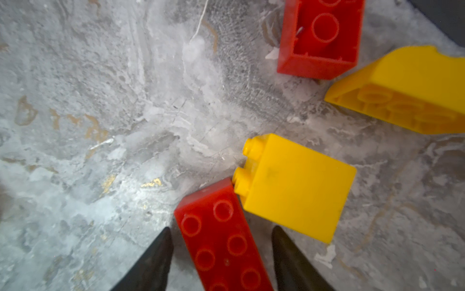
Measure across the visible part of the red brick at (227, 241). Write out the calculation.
Actual size ≈ 3.1 cm
Opposite edges: (191, 256), (251, 233)
Size in pixels = √((251 - 191)² + (256 - 233)²) = 64 px
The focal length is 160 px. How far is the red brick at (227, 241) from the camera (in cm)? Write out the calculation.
Depth = focal length · actual size / size in pixels = 160 · 3.1 / 64 = 7.8 cm
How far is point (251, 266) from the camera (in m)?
0.08
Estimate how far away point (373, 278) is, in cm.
9.8
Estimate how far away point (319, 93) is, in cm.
9.8
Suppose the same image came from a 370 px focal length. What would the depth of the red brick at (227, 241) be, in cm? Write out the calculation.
Depth = focal length · actual size / size in pixels = 370 · 3.1 / 64 = 17.9 cm
